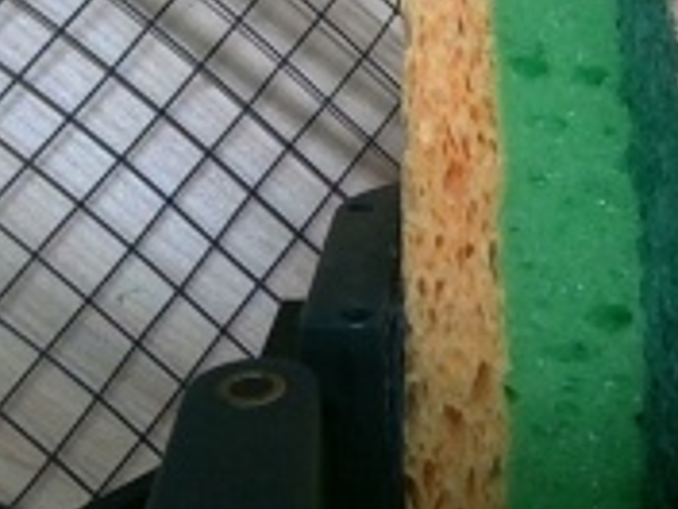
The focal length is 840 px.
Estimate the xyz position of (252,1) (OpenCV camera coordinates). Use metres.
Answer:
(-0.018, -0.055, 0.184)

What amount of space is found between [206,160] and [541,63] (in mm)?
112

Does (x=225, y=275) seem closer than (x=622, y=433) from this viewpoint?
No

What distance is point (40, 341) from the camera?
0.568ft

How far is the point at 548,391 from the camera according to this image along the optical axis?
7.2 centimetres

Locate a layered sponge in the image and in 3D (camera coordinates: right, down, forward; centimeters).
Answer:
(552, 298), at (1.9, 0.4, 7.3)

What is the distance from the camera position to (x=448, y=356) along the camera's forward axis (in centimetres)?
7.6

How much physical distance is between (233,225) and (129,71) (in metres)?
0.04

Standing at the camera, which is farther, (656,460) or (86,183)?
(86,183)

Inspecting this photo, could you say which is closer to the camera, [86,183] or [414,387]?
[414,387]

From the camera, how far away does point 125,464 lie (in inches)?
6.77

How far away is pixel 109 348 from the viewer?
6.85 inches

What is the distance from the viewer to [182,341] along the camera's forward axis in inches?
6.91

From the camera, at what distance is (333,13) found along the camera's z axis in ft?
0.61

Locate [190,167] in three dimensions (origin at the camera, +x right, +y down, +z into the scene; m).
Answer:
(-0.030, -0.018, 0.180)

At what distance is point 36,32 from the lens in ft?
0.59

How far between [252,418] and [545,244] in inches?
1.15
